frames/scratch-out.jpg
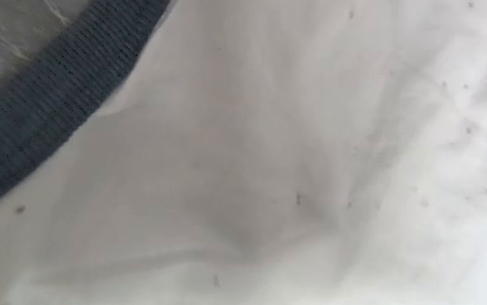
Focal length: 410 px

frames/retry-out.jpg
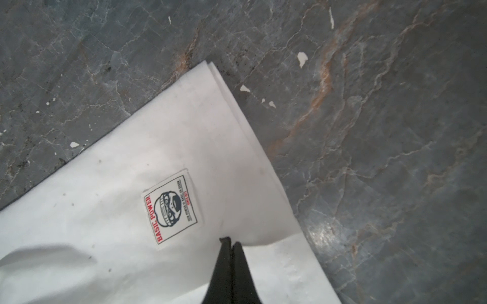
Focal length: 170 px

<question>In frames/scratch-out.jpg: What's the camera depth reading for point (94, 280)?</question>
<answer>Roughly 4.3 in</answer>
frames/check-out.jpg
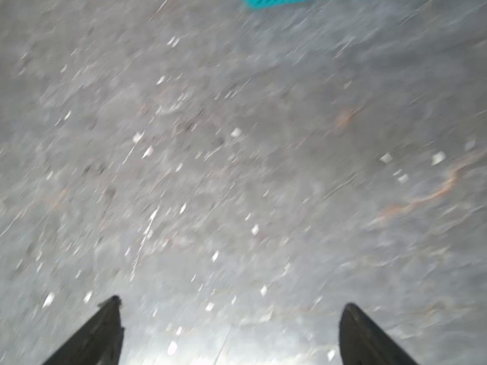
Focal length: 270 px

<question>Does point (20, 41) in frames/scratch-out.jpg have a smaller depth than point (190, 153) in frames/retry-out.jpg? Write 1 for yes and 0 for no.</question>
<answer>1</answer>
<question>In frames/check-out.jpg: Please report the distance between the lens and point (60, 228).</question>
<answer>Roughly 12.5 in</answer>
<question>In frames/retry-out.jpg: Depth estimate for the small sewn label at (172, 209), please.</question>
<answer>Roughly 5.1 in</answer>
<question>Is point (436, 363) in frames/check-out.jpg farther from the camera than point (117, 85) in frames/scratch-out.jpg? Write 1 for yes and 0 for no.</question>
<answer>1</answer>
